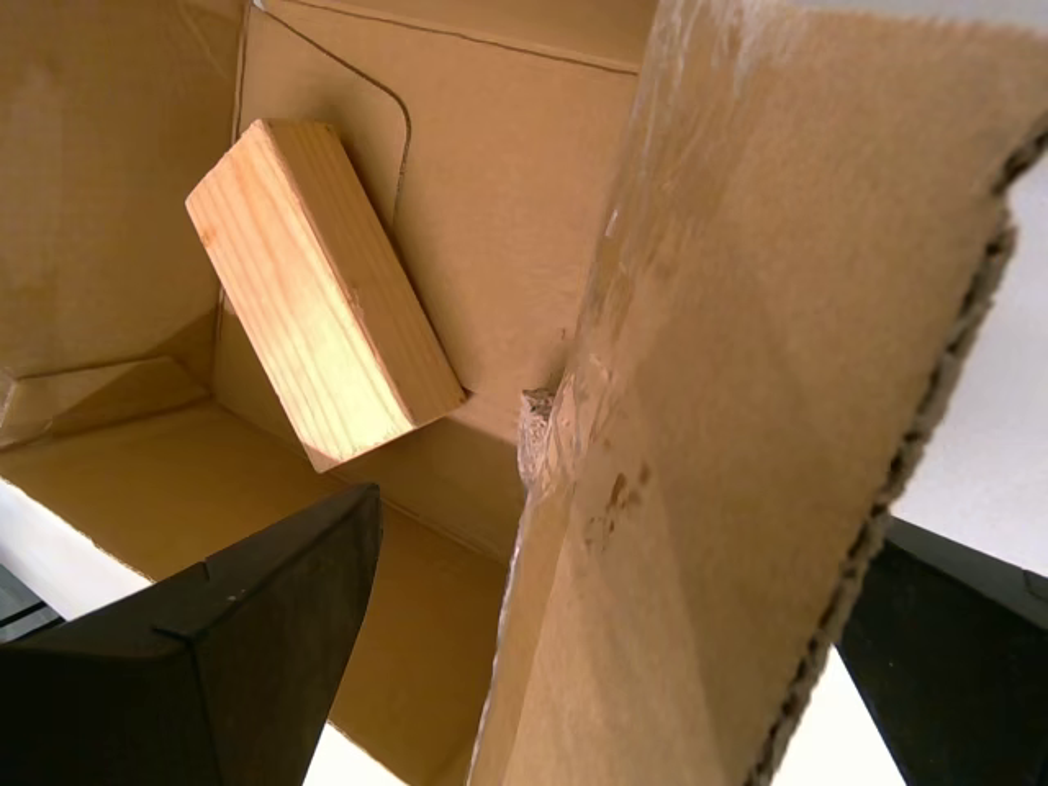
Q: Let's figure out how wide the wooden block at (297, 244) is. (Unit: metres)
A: ~0.068 metres
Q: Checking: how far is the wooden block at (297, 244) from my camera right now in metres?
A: ~0.235 metres
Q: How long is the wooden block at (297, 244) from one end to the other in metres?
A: ~0.124 metres
